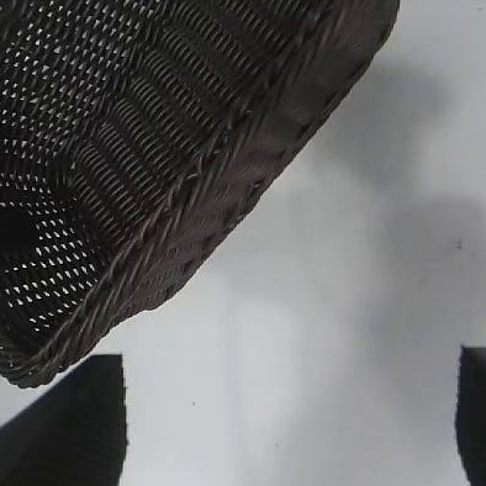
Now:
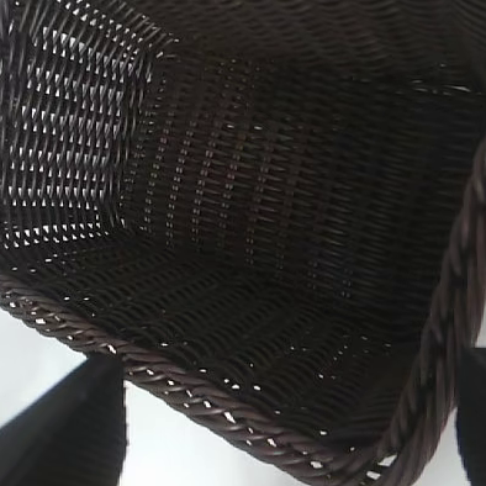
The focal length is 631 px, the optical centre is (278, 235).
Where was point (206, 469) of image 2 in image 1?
[203, 472]
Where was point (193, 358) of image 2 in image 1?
moved
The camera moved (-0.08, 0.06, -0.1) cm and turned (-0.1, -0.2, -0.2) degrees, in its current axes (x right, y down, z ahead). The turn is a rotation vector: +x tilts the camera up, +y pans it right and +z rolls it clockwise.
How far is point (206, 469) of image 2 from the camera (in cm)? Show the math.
Same point in image 1: (203, 472)
Lens distortion: small
Corrected for the turn = (203, 472) rotated by (0.1, 0.2, 0.2) degrees = (204, 470)
Disparity in x = 204 - 206 = -2 px, too small to triangulate
Estimated depth ≈ 35.8 cm
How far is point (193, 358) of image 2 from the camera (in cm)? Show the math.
Same point in image 1: it moved, so can't triangulate
Estimated depth ≈ 26.8 cm
